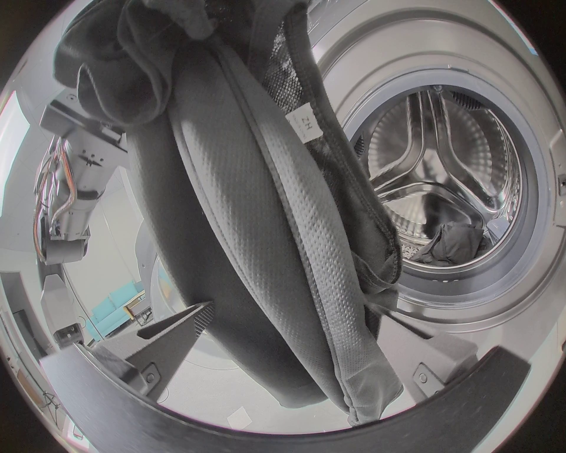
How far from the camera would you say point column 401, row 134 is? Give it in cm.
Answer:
30.5 centimetres
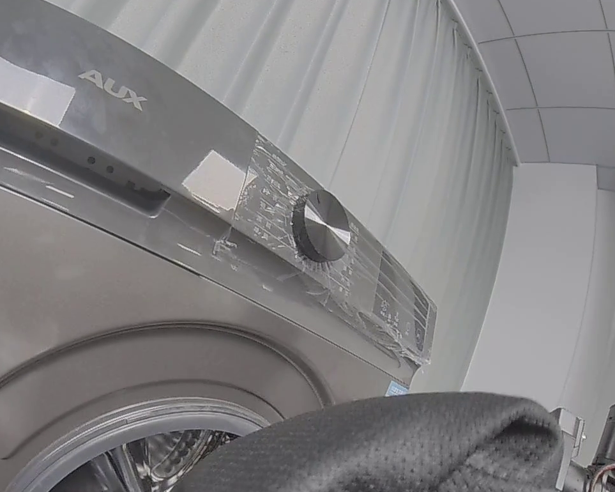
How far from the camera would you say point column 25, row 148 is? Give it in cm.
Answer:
14.3 centimetres
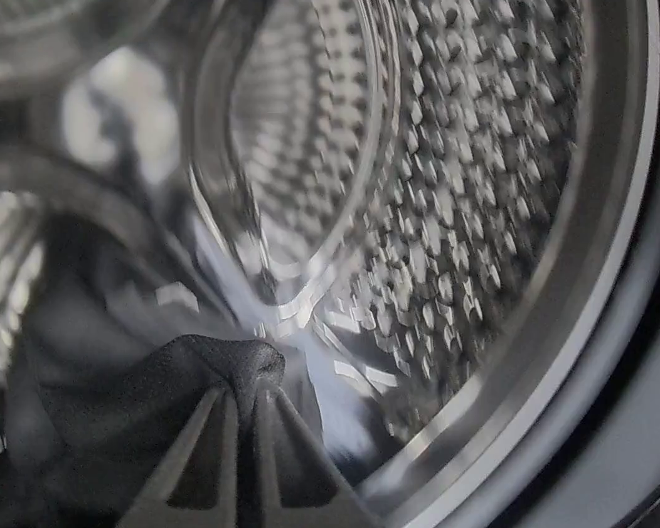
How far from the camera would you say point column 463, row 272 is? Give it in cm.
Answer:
27.2 centimetres
